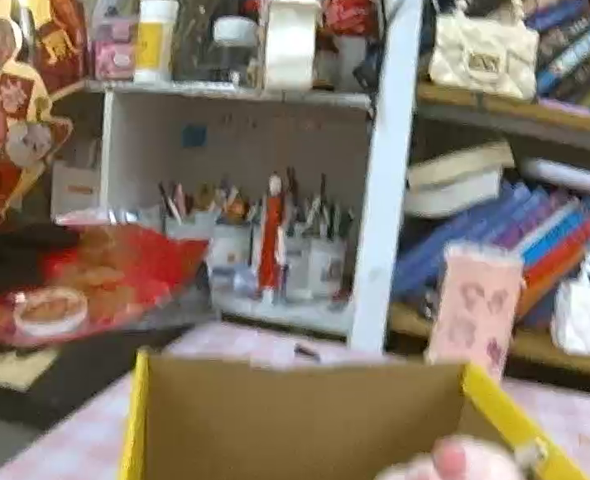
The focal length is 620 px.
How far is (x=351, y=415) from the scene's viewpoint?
0.418 m

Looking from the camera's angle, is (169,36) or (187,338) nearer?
(187,338)

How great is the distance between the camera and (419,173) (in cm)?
76.3

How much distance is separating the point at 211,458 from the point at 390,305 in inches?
16.87

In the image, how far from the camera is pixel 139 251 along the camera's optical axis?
2.639 feet

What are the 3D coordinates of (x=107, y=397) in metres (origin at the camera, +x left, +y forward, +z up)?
(0.180, 0.561, -0.147)

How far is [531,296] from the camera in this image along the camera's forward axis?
75.7cm

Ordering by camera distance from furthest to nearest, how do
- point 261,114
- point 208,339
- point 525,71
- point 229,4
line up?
point 261,114, point 229,4, point 208,339, point 525,71

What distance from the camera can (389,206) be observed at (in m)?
0.721

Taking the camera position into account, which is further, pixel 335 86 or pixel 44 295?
pixel 335 86

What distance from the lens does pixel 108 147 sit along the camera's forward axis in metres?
0.880

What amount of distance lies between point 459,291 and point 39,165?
0.618 metres

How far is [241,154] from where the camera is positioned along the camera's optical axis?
107.0cm

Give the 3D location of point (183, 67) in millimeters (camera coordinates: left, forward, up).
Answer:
(161, 878, 257)

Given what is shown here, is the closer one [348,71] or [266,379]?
[266,379]

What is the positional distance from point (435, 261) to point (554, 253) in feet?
0.516

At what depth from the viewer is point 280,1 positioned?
2.161 ft

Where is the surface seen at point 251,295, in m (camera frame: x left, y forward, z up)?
(0.063, 0.881, -0.078)

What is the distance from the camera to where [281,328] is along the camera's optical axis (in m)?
0.869

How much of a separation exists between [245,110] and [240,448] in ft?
2.483

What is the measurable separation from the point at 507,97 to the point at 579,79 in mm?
117

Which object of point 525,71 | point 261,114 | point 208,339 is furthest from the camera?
point 261,114

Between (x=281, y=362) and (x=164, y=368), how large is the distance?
31.2 cm
